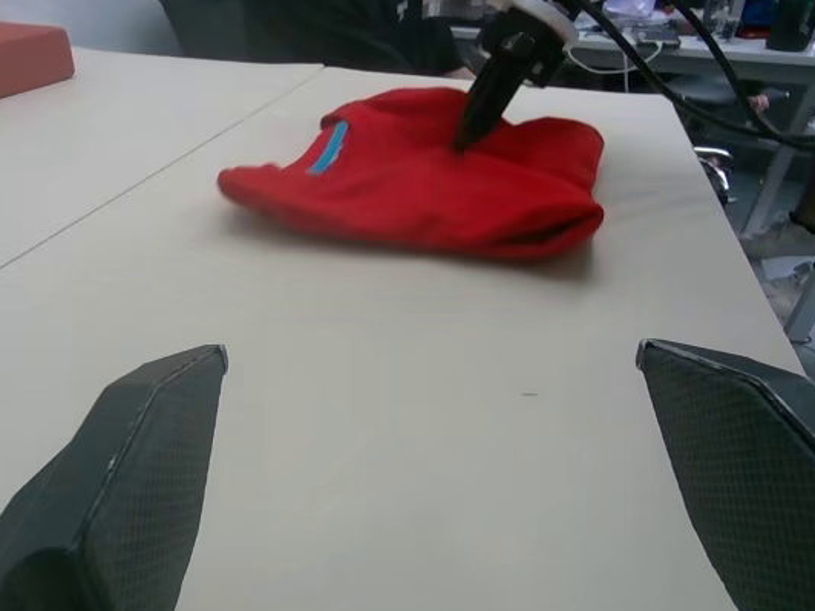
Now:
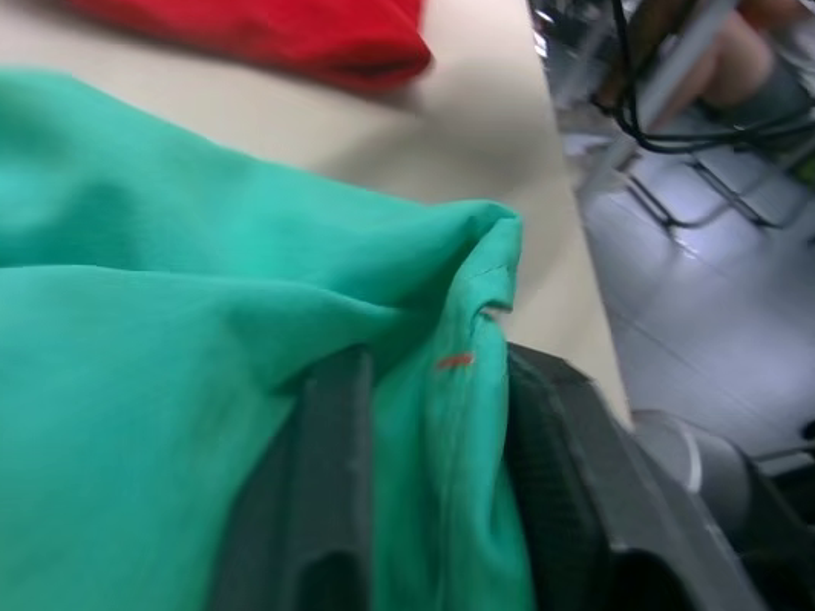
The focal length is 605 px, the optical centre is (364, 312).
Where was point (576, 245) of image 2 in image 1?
[762, 314]
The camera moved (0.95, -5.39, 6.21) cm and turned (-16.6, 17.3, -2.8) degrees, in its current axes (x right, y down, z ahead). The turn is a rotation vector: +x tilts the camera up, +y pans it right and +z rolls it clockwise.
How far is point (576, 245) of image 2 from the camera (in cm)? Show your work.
Same point in image 1: (762, 314)
Lens distortion: small
With the camera's turn undone = (762, 314) rotated by (16.6, -17.3, 2.8) degrees = (550, 158)
Disparity in y = 158 - 245 = -87 px
Pixels from centre = 158 - 312 = -154 px
Depth = (focal length * move down - pixels from centre * move ahead) / disparity = (605 * (-5.39) - (-154) * 6.21) / (-87) = (-3260.95 - (-956.34)) / (-87) = -2304.61 / (-87) = 26.5 cm
